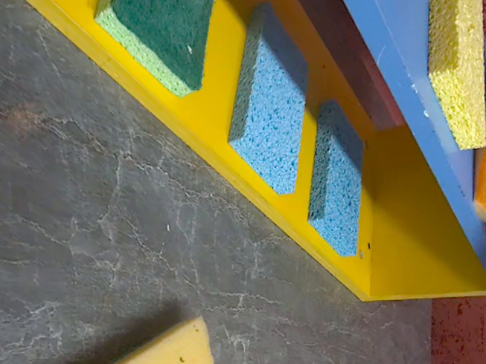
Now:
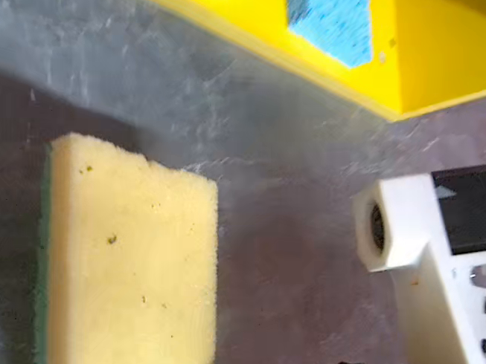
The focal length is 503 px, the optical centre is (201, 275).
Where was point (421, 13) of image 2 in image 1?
[389, 233]
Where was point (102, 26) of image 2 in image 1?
[208, 196]
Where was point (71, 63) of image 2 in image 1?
[189, 213]
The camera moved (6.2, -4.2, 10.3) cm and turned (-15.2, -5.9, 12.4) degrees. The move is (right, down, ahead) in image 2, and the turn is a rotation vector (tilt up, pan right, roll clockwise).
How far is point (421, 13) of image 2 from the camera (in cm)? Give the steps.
Same point in image 1: (389, 233)
Lens distortion: small, but non-square pixels can throw off triangulation
Depth ≈ 39.5 cm
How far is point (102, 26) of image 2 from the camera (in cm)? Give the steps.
Same point in image 1: (208, 196)
Lens distortion: small, but non-square pixels can throw off triangulation
Depth ≈ 22.1 cm
